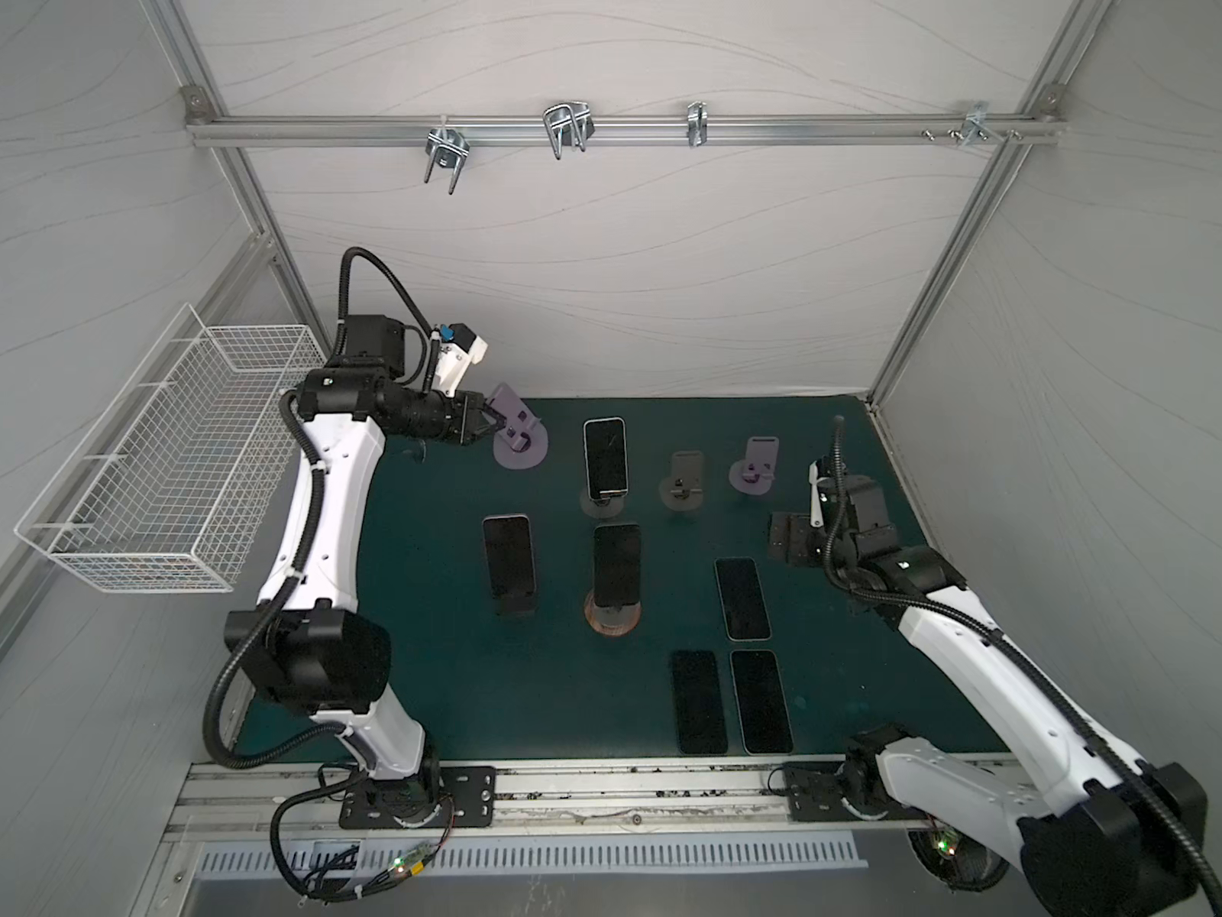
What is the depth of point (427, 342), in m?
0.664
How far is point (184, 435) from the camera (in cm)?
73.6
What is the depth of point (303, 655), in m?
0.474
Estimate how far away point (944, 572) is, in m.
0.554
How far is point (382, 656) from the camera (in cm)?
50.8
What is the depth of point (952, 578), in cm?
54.6
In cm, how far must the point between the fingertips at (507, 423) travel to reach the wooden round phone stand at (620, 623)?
38.4
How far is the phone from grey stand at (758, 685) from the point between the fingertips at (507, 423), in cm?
54.2
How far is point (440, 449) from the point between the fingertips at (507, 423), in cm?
11.2
